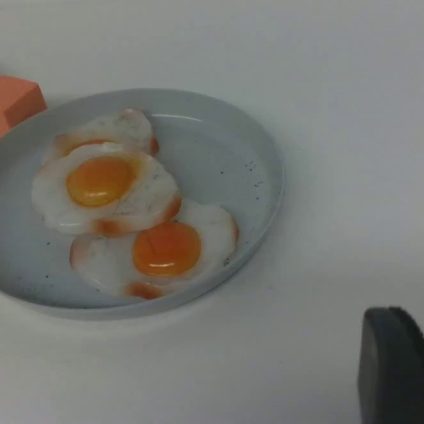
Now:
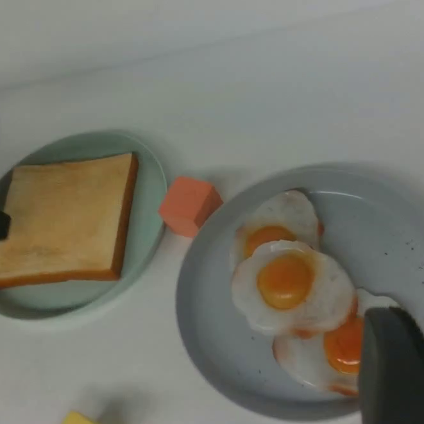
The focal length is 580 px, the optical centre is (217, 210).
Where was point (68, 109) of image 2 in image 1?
out of view
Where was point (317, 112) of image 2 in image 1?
[174, 60]
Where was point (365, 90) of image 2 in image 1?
[226, 47]
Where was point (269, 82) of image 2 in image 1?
[130, 34]
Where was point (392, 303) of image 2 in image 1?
[220, 210]
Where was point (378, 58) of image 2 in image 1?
[243, 26]
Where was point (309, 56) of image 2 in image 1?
[176, 19]
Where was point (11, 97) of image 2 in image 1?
out of view
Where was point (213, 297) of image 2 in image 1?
[11, 201]
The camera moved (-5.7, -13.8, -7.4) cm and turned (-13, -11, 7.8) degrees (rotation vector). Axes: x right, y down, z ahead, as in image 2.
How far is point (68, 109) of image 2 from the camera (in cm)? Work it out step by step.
In image 1: out of view, so can't triangulate
Depth ≈ 60.6 cm
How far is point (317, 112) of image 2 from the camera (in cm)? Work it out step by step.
In image 1: (174, 60)
Lens distortion: small
Without the rotation = (174, 60) rotated by (13, 11, -7.8) degrees = (256, -92)
Shift in y = -92 - 112 = -204 px
Pixels from centre = -92 - 210 = -302 px
Depth = (focal length · move down - pixels from centre · move ahead) / shift = (580 · (-13.8) - (-302) · (-7.4)) / (-204) = (-8004 - 2234.8) / (-204) = -10238.8 / (-204) = 50.2 cm
